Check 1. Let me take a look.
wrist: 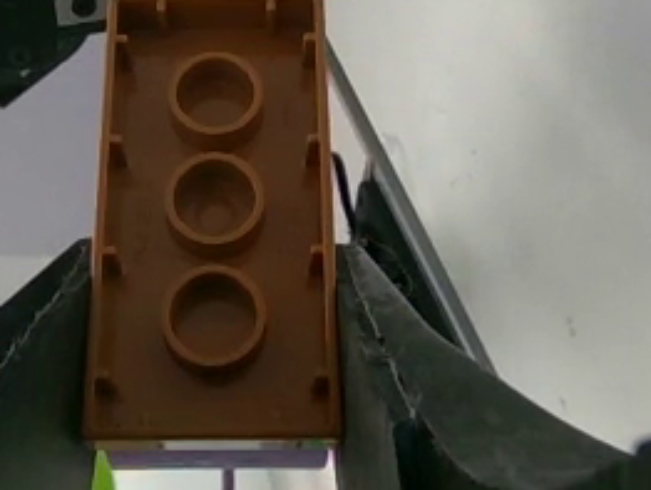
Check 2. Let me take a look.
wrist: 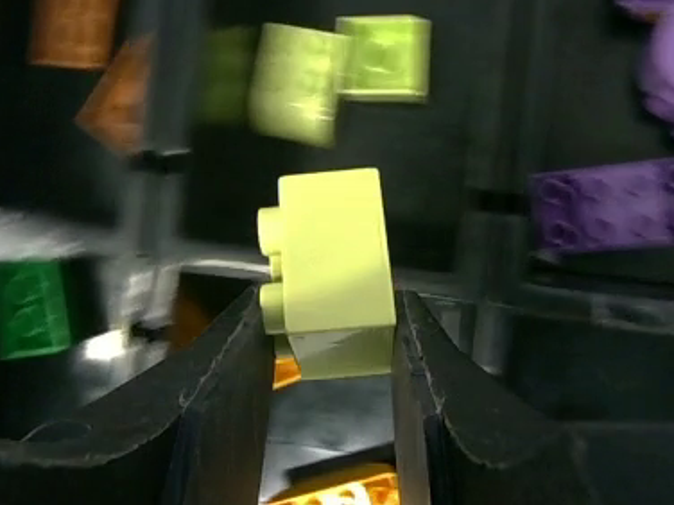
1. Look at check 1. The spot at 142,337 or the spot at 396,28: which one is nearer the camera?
the spot at 142,337
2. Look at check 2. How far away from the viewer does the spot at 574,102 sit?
29.1 centimeters
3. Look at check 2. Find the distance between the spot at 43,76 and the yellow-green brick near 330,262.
26.4 centimeters
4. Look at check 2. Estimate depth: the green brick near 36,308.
33.4 centimeters
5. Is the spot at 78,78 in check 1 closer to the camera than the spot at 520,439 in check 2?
nope
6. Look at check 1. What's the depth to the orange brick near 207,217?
13.2 centimeters
